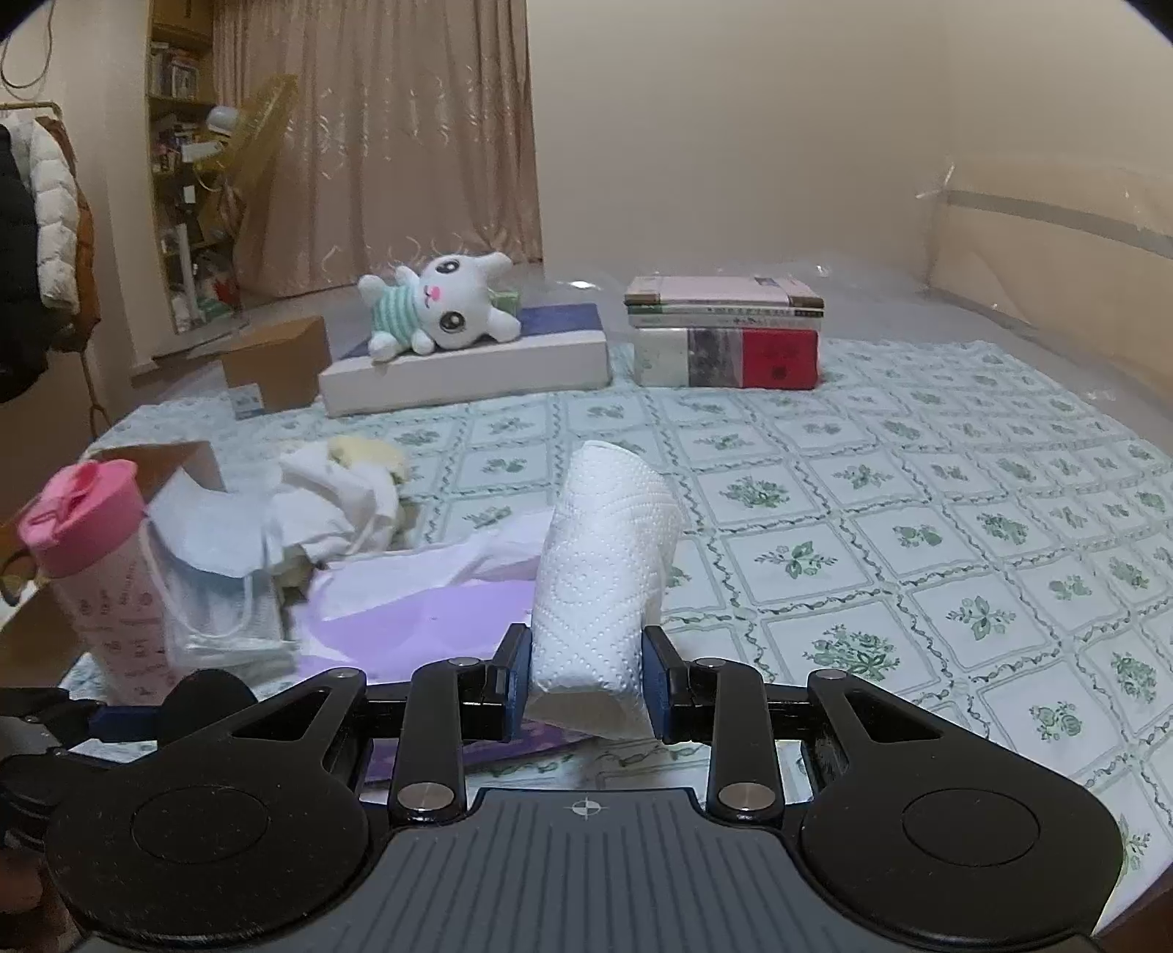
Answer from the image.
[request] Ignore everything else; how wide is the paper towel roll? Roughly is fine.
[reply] About 35 mm
